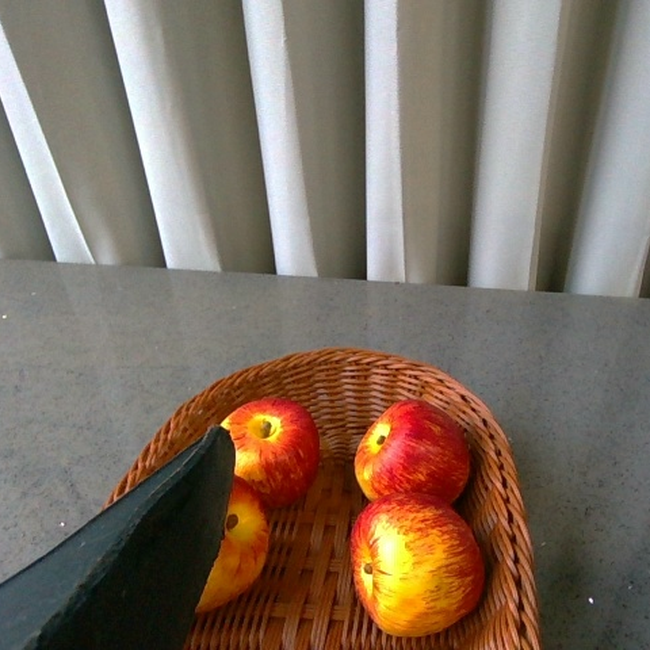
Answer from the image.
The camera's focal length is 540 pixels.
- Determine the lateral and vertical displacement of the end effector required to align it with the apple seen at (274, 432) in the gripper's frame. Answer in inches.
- Left: 3.5 in and down: 6.3 in.
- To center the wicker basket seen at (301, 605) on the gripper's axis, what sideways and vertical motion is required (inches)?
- Left: 2.5 in and down: 8.8 in.
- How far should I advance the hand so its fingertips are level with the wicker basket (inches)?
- ~4.4 in.
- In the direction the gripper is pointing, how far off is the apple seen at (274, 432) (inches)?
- ~7.6 in.
